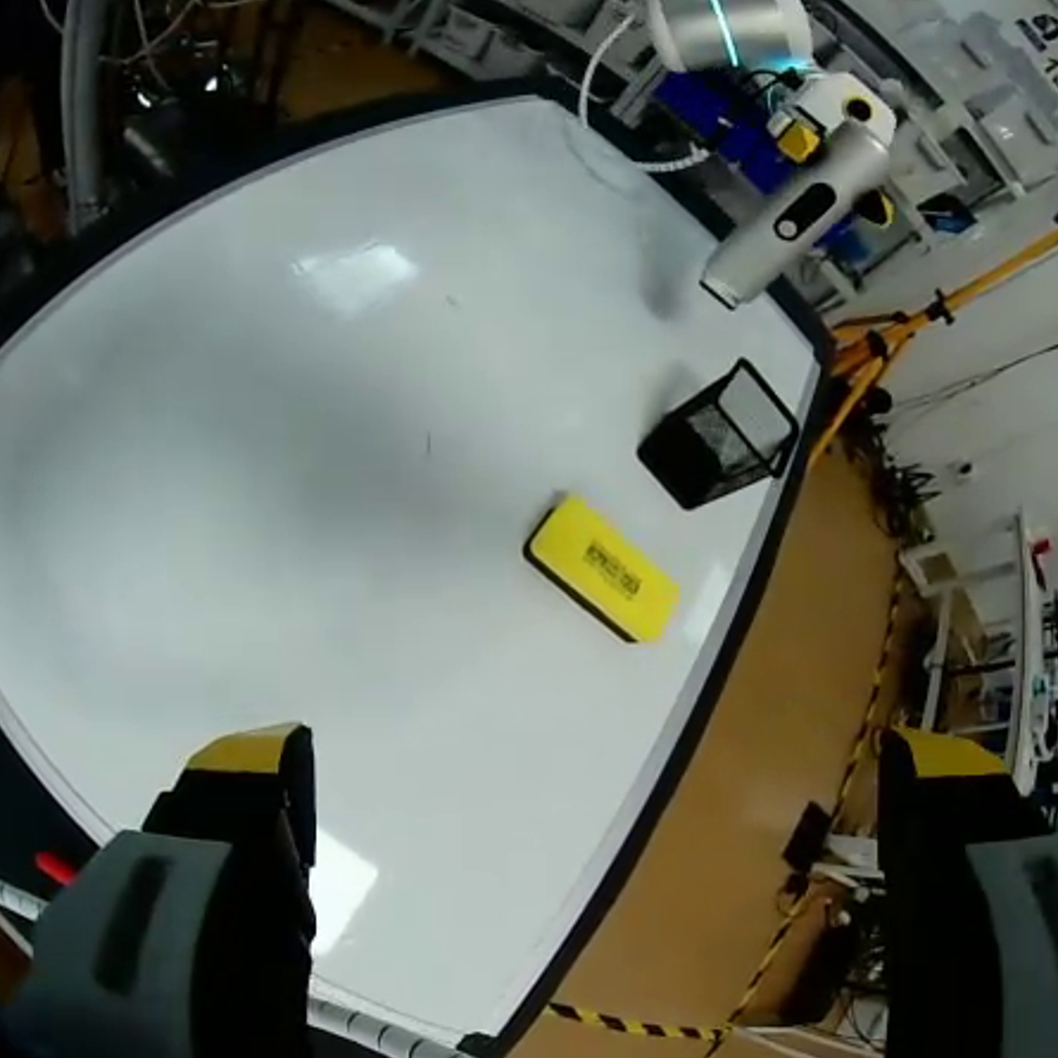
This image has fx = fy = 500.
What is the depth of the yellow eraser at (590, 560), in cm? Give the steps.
Actual size ≈ 11.4 cm
Opposite edges: (545, 521), (667, 627)
Size in the image = √((667 - 545)² + (627 - 521)²) = 162 px
Depth = focal length × actual size / size in the image = 500 × 11.4 / 162 = 35.2 cm
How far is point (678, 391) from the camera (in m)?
0.466
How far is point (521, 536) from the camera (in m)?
0.336
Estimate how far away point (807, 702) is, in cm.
157.5
